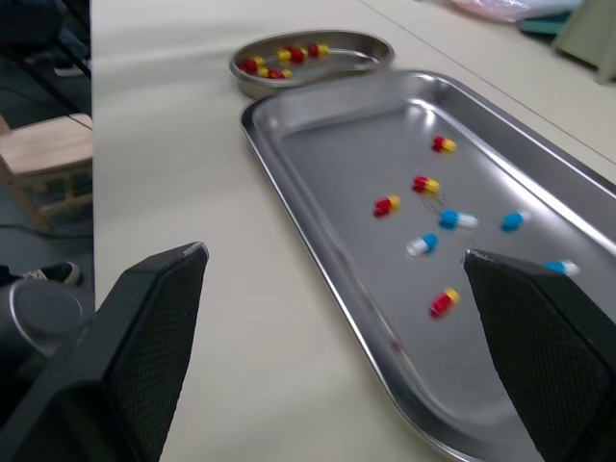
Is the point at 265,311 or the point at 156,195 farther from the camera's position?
the point at 156,195

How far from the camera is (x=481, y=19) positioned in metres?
0.525

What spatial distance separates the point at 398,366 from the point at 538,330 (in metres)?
0.106

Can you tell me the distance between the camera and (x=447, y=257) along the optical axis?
23.6 cm

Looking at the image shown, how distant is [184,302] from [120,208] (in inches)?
8.63

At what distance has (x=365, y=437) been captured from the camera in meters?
0.165

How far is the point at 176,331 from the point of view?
0.077 meters

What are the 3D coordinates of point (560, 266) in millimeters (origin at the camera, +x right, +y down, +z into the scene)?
(151, 19, 224)

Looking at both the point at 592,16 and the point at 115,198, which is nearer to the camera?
the point at 115,198

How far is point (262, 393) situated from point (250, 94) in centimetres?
28.2

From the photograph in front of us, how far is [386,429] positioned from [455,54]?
0.428 meters

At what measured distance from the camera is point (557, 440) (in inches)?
2.64

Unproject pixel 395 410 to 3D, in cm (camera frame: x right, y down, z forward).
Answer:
(3.9, 8.2, 17.3)

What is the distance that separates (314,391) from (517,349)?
12.0 cm

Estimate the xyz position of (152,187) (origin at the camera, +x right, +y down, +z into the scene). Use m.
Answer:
(-0.119, -0.035, 0.285)

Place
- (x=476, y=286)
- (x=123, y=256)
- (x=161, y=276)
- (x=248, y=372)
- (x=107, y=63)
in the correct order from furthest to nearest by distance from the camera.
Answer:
(x=107, y=63) → (x=123, y=256) → (x=248, y=372) → (x=476, y=286) → (x=161, y=276)

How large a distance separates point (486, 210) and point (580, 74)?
0.893 ft

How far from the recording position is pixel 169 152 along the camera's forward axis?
0.314m

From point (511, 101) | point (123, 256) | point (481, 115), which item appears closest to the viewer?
point (123, 256)

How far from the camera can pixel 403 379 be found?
0.163m

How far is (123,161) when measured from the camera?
1.014 feet

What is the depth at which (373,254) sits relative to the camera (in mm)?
237

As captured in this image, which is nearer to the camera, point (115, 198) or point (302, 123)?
point (115, 198)
